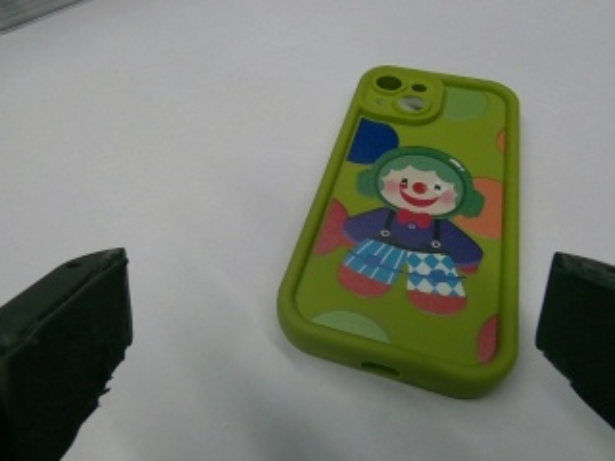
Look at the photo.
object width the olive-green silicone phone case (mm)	75
